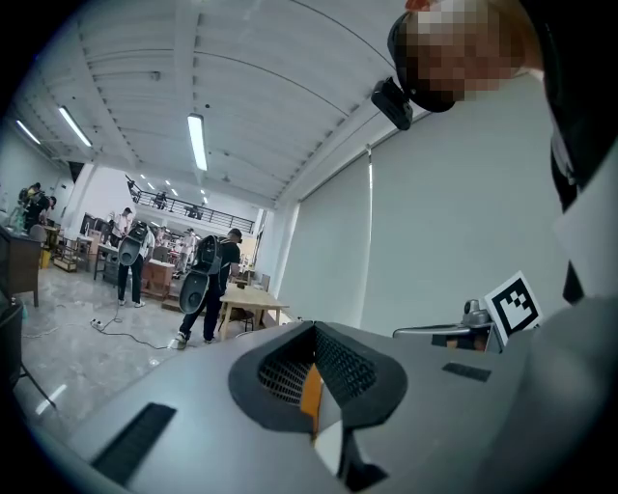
**Question:** Judge whether the point at (279, 199) lies more than 1 m away from the camera.
**Answer:** yes

**Question:** Checking: how far is the point at (408, 135) from my camera right now? (in metres) A rough figure will do.
**Answer:** I'd estimate 1.0 m.

**Question:** Compare the depth of the point at (423, 299) and the point at (232, 171); which is closer to the camera?
**Answer:** I'd say the point at (423, 299).

**Question:** What's nearer the camera in this picture, the point at (315, 259) or the point at (433, 150)?
**Answer:** The point at (433, 150) is closest.

**Question:** What distance is there between the point at (433, 150) and the point at (408, 135)? (in metres) A rough figure will do.
**Answer:** That's roughly 0.3 m.

**Question:** Determine the distance from the point at (315, 259) to the point at (232, 171). (in metres) A rough figure will do.
**Answer:** Close to 2.5 m.

**Question:** What's the z-distance of the point at (177, 278) from the camera? (in metres) A rough figure will do.
**Answer:** I'd estimate 3.0 m.

**Question:** The point at (423, 299) to the point at (279, 199), how far? (in metres) A rough figure will do.
**Answer:** Somewhere around 3.2 m.

